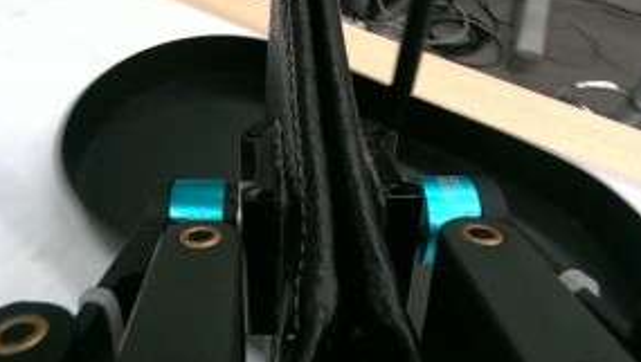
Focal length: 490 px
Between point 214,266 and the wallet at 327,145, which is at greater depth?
the wallet at 327,145
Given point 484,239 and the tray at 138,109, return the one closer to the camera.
point 484,239
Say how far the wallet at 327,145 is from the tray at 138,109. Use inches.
8.8 inches
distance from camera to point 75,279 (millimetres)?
214 millimetres
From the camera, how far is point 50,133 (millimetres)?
271 millimetres
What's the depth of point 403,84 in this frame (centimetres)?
25.0 centimetres
